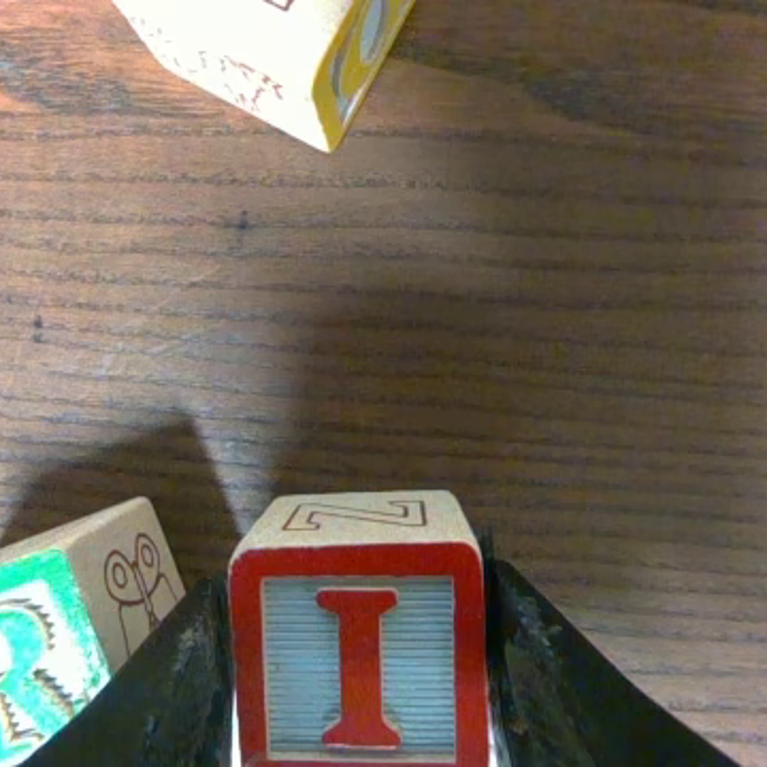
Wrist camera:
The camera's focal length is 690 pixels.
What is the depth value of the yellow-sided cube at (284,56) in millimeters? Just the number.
81
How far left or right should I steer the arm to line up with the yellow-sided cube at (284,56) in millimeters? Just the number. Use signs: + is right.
-7
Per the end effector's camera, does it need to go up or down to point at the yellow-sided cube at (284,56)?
up
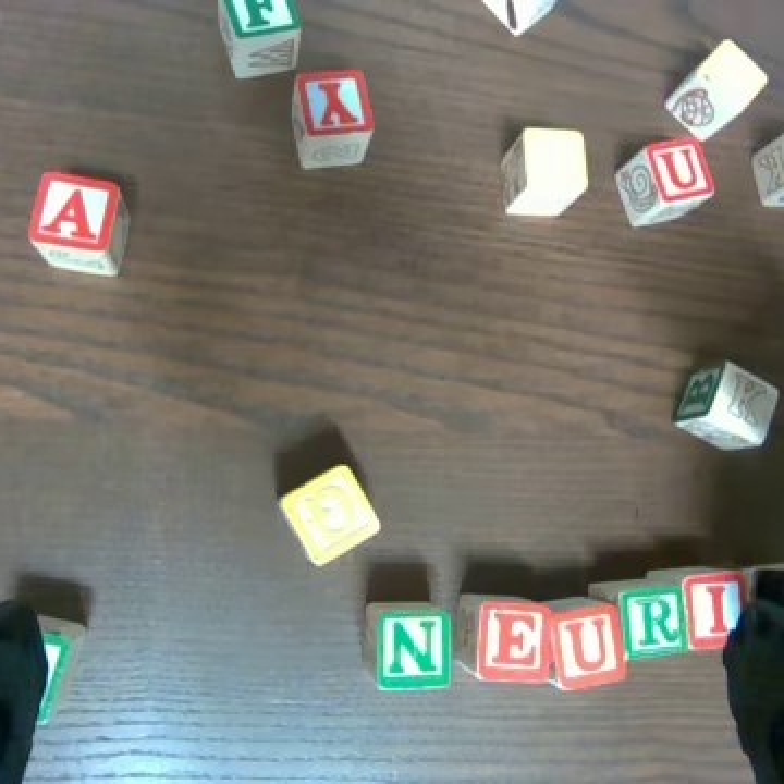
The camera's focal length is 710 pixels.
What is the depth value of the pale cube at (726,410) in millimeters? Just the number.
318
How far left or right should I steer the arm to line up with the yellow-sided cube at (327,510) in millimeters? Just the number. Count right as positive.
-20
